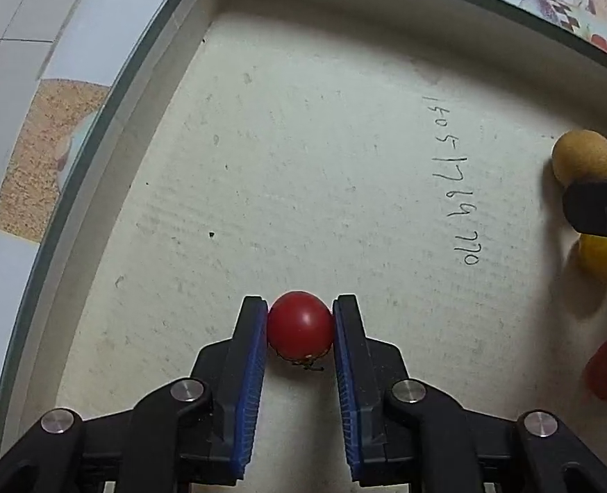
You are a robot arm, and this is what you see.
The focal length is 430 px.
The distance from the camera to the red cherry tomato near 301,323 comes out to 4.7 inches.
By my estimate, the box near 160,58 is 5.1 inches from the camera.
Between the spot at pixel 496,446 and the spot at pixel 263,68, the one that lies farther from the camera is the spot at pixel 263,68.
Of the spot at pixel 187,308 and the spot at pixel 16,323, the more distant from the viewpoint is the spot at pixel 187,308.
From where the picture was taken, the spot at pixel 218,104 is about 5.8 inches away.
